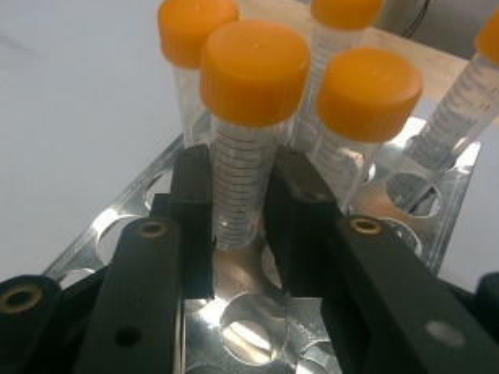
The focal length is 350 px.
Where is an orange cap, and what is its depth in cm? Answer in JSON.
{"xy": [369, 93], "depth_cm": 7.4}
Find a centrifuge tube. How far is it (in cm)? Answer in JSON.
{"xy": [257, 59], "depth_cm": 5.7}
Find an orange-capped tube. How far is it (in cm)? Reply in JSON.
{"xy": [345, 4], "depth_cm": 10.2}
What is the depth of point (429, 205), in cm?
12.1
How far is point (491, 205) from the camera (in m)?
0.208
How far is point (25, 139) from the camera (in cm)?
23.8
